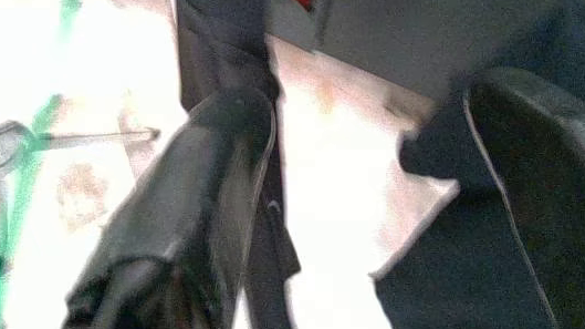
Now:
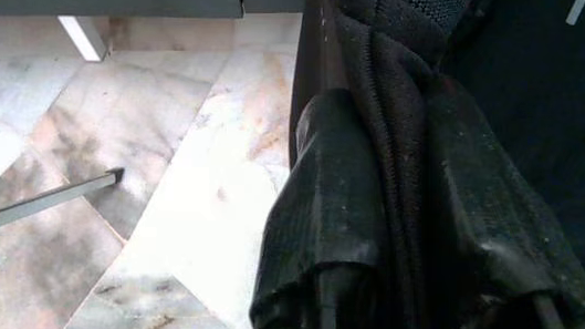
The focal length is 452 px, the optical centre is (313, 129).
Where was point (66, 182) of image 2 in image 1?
[114, 122]
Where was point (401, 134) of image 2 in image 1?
moved
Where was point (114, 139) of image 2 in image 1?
[167, 102]
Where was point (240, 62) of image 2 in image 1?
[301, 80]
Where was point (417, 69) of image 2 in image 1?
on the gripper
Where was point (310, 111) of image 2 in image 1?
on the gripper
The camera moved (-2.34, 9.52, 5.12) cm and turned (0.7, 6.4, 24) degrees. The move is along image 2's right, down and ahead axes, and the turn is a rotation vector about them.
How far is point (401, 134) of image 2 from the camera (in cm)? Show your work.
In image 1: it moved, so can't triangulate
Depth ≈ 6.8 cm
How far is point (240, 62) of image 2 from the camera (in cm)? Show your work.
In image 1: (301, 80)
Lens distortion: small
Corrected for the turn = (301, 80) rotated by (-0.7, -6.4, -24) degrees = (234, 105)
Parallax in y = 105 - 62 = 43 px
Pixels from centre = 105 - 129 = -24 px
Depth = (focal length * move down - pixels from centre * move ahead) / parallax = (452 * 9.52 - (-24) * 5.12) / 43 = (4303.04 - (-122.88)) / 43 = 4425.92 / 43 = 102.9 cm
